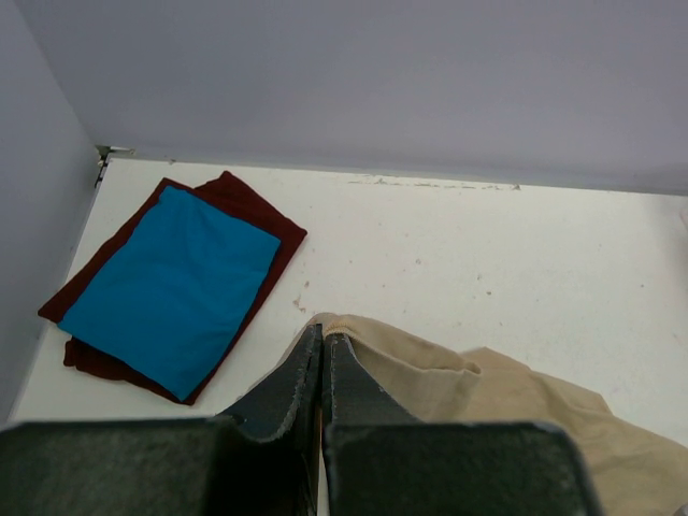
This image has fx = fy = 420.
Input: How far away does pixel (x=396, y=155) sit from the point where this was shot, in m? Format: JSON
Output: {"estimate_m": 0.68}
Input: What is the distance between the camera and pixel (x=643, y=359), in m? Format: JSON
Output: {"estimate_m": 0.56}
Input: 1 metre — is pixel (x=356, y=309) closer than that to the camera? Format: JSON
Output: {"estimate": true}
Input: How distant is pixel (x=539, y=321) from pixel (x=360, y=31), in m? Format: JSON
Output: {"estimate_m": 0.44}
Input: Range to pixel (x=614, y=113), in m? Format: JSON
Output: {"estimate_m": 0.61}
Input: Is pixel (x=360, y=31) farther from the camera than pixel (x=444, y=231)? Format: JSON
Output: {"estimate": false}
